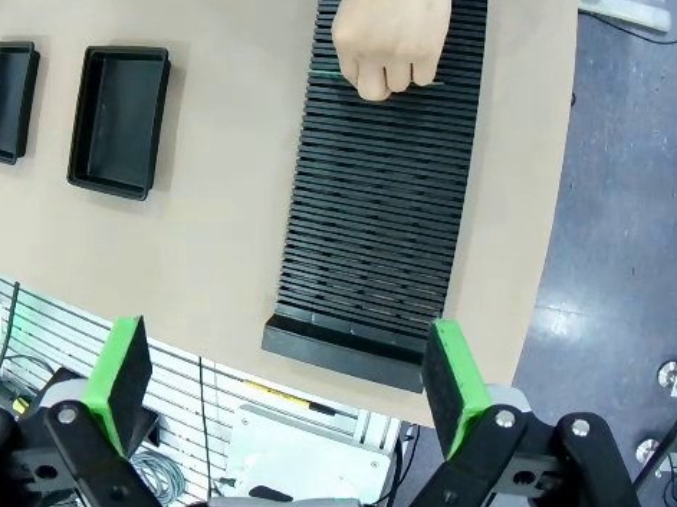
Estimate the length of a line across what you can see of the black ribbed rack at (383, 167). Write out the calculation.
Physical size: about 17.6 cm
Edge pixels: (302, 132), (470, 155)
Size in pixels = sqrt((470 - 302)^2 + (155 - 132)^2) = 170 px
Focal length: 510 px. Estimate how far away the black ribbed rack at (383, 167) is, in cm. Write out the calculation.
Distance from the camera = focal length * physical size / size in pixels = 510 * 17.6 / 170 = 52.8 cm
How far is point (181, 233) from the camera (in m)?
0.630
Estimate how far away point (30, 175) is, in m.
0.740
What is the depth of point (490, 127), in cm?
48.3
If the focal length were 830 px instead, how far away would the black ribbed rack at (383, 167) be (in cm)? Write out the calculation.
Distance from the camera = focal length * physical size / size in pixels = 830 * 17.6 / 170 = 85.9 cm
